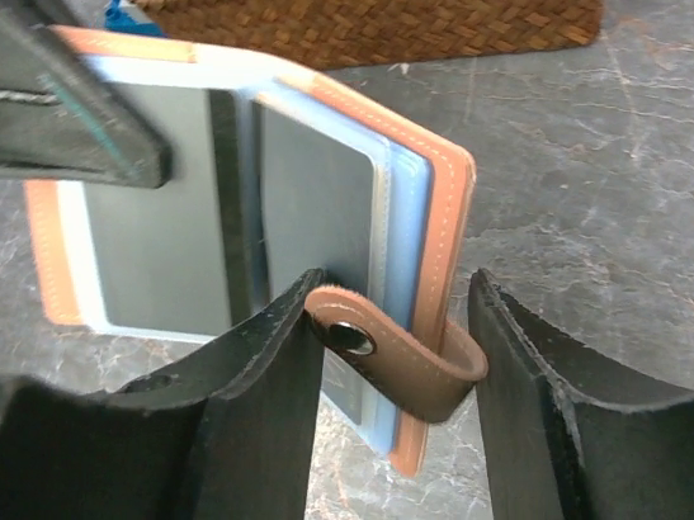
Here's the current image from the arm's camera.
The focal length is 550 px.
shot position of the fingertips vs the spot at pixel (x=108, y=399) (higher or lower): higher
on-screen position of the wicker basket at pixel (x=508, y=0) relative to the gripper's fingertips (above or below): above
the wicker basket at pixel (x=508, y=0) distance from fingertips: 19 centimeters
